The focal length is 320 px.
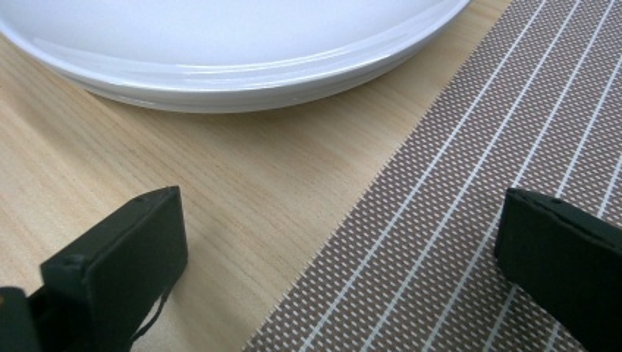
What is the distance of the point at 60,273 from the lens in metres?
0.050

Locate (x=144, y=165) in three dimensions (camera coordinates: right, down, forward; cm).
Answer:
(-5.9, -0.4, 11.2)

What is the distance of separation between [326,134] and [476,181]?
0.054 metres

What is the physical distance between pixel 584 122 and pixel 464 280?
3.18 inches

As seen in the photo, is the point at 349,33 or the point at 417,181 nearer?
the point at 417,181

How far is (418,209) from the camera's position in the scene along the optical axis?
0.103m

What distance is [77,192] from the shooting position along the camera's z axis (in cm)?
10.8

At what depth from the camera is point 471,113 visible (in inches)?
4.74

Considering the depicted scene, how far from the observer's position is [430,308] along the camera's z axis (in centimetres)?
8.9

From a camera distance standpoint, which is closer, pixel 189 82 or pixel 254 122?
pixel 189 82

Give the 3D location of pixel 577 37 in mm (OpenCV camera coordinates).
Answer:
(117, -61, 139)

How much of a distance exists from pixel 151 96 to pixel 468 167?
0.104 meters

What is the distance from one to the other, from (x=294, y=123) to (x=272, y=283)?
5.8 centimetres

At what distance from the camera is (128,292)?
0.198 feet

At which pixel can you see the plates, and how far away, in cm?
(242, 44), 13.5 cm

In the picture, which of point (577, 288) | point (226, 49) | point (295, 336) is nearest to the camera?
point (577, 288)

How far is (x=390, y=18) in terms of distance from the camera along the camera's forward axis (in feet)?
0.440

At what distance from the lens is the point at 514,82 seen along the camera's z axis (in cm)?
12.8
